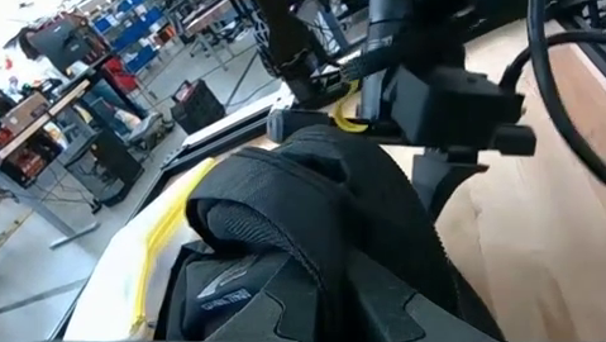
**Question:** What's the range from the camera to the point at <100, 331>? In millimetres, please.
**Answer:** I'd estimate 457 millimetres.

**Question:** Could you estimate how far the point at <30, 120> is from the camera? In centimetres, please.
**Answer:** I'd say 352.3 centimetres.

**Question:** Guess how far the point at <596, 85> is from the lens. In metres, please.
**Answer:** Approximately 0.421 metres.

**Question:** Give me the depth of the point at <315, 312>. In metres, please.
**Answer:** The point at <315, 312> sits about 0.066 metres away.

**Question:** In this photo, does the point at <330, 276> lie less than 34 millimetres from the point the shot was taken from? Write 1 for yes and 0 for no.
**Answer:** 0

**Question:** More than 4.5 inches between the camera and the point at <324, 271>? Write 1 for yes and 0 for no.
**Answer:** 0

